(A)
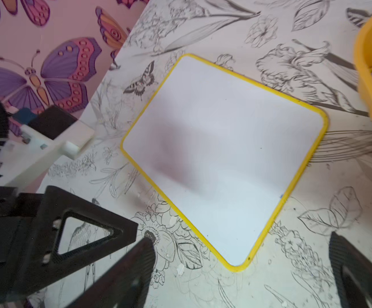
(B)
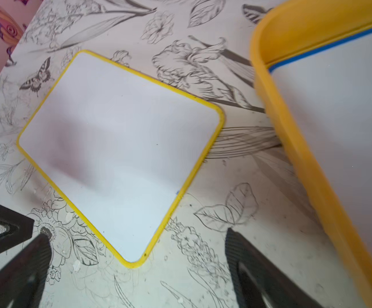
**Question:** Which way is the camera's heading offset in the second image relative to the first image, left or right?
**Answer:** right

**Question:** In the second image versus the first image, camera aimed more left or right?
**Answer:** right

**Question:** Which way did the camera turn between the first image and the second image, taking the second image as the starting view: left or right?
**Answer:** left

